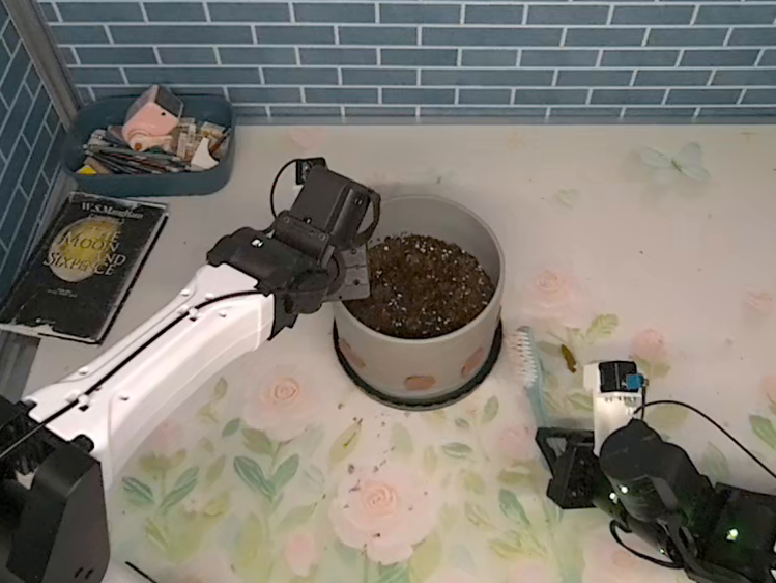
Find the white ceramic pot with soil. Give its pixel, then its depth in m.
(432, 322), 0.885 m
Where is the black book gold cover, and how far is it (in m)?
(78, 279), 1.019 m
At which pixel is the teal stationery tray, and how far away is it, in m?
(121, 147), 1.148 m
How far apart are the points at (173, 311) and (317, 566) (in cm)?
42.6
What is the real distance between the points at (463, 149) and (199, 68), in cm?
43.3
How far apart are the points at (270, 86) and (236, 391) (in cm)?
50.2
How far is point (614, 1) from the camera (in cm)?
108.4
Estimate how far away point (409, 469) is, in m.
0.883
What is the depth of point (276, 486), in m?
0.870
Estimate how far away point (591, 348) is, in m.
0.978
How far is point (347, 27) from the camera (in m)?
1.131
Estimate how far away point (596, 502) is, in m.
0.731
